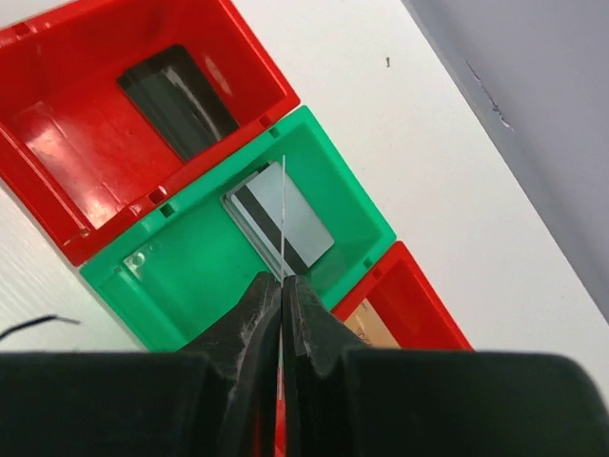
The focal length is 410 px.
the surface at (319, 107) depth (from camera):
383 millimetres
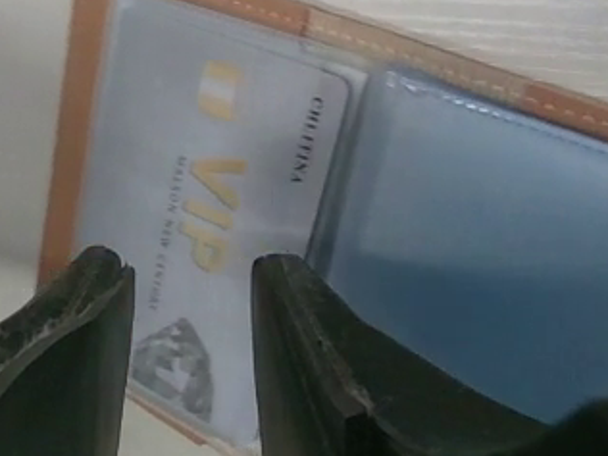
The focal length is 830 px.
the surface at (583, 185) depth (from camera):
137 millimetres
